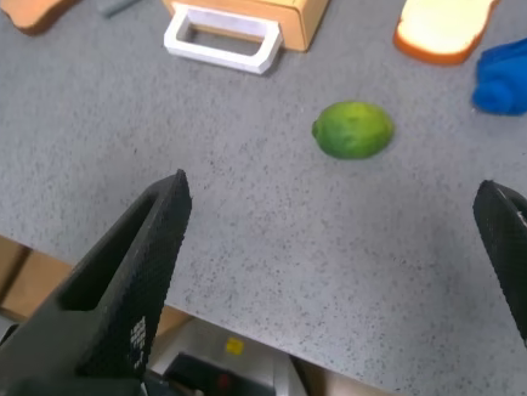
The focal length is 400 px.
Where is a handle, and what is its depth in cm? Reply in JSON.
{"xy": [249, 26], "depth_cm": 48.9}
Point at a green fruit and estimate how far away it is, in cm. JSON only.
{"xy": [351, 125], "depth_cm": 40.7}
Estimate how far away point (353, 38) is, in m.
0.509
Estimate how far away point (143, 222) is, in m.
0.097
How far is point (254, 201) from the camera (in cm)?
45.8
